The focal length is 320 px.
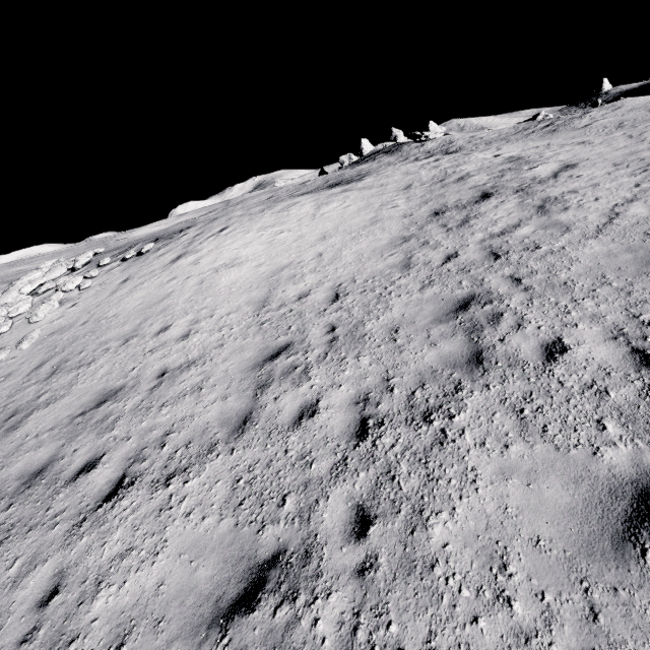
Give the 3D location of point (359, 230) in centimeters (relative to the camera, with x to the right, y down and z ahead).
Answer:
(124, -346, 1184)

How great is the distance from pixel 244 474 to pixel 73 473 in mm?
3481

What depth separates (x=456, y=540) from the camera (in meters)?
3.44

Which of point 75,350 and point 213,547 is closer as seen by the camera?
point 213,547

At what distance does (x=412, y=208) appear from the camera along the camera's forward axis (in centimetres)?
1274

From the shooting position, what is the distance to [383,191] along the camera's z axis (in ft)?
50.3

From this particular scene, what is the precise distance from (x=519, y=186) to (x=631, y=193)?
3785 millimetres

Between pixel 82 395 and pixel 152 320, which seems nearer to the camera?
pixel 82 395

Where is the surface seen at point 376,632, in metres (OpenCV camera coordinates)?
(0.48, 2.87, 3.03)

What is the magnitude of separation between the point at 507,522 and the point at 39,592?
589 centimetres

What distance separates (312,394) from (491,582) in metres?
3.50

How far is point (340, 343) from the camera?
22.4 ft

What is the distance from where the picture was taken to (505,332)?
578 centimetres

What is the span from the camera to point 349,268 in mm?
9633

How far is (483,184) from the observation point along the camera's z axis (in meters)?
13.5

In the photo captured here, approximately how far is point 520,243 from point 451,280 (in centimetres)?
237

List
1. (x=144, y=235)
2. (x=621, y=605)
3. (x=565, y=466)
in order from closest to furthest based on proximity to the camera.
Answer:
(x=621, y=605)
(x=565, y=466)
(x=144, y=235)

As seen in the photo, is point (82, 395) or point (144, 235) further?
point (144, 235)

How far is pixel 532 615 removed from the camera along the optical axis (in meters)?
2.83

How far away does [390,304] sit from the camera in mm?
7543

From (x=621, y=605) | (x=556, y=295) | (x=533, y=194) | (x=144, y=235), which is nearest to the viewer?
(x=621, y=605)

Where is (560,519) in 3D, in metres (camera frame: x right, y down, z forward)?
(2.41, 1.99, 3.33)

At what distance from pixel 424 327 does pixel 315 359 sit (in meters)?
2.28
